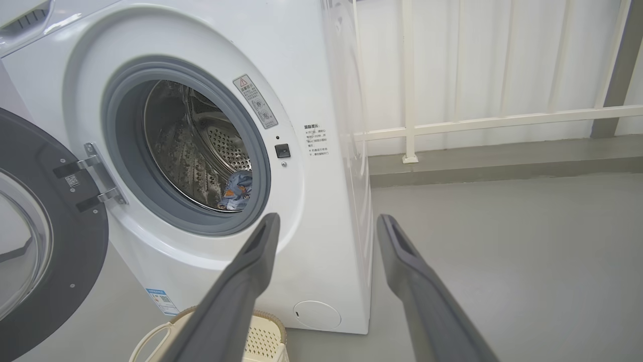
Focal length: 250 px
What's the distance from my viewpoint to the spot at column 220, row 305? Measure in mm.

The depth is 68 millimetres.

how far is the white railing at pixel column 475, row 124 from the spot at column 553, row 215 in real life
Measure in mm.

Best guess: 514 millimetres.

How far into the scene is the white railing at pixel column 475, row 124, counting from the camera? Measure in mm.

I'd estimate 1130 millimetres.

Give me the depth of the spot at column 557, row 114. Measure in mm.

Roughly 1034 millimetres.

what is distance of the spot at column 499, row 222 to the camera
Measure in mm.

I'd say 854 millimetres.

Which is farther away in this picture, the spot at column 553, row 215 or the spot at column 251, row 146?

Looks like the spot at column 553, row 215.

closer to camera: the spot at column 500, row 44 or the spot at column 112, row 79?

I'd say the spot at column 112, row 79.

Q: distance between the spot at column 499, row 222 and the spot at column 500, row 44? Measure in mm.

Roughly 750 millimetres in a straight line.

